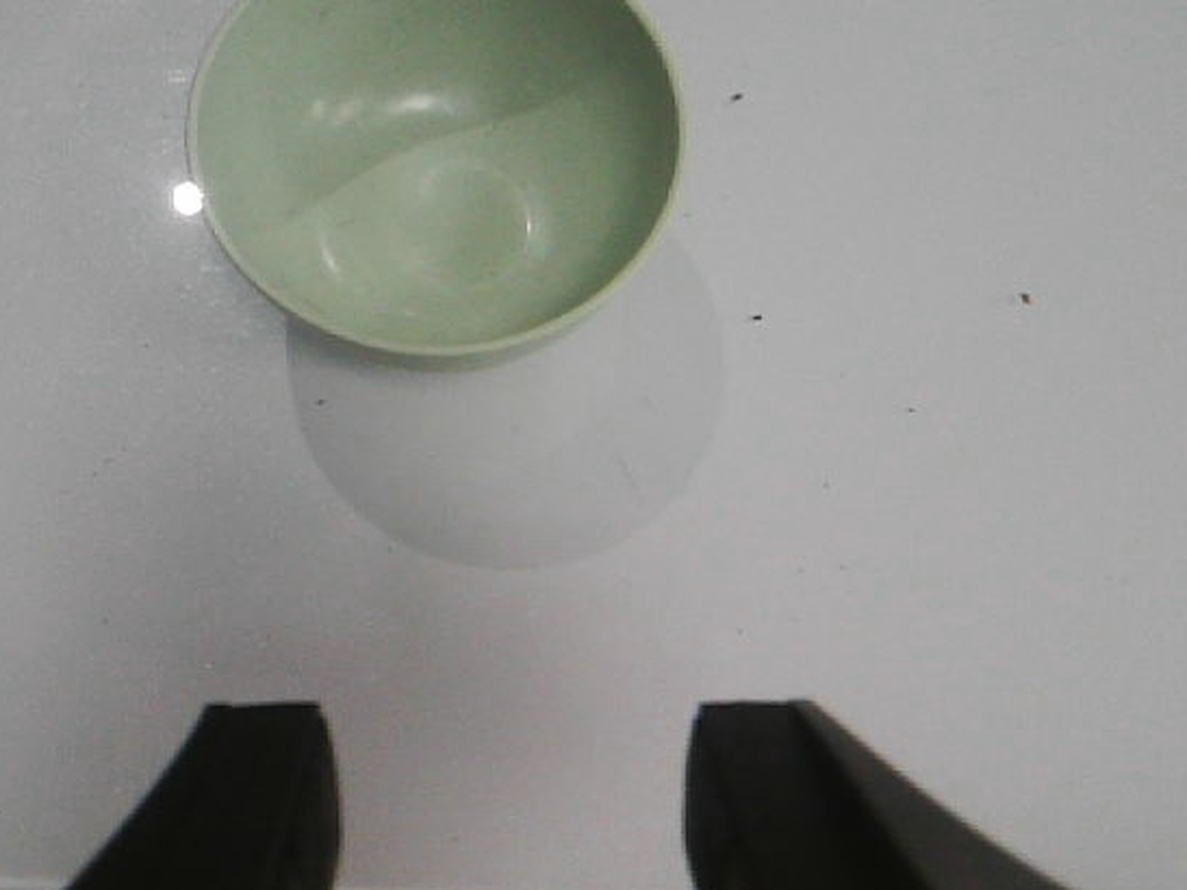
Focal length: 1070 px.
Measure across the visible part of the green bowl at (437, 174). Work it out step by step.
Actual span ≈ 13.1 cm
Edge pixels: (196, 178), (673, 178)
Apparent span = 673 − 196 = 477 px
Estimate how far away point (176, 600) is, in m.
0.311
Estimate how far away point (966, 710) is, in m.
0.309
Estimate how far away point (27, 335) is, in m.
0.333
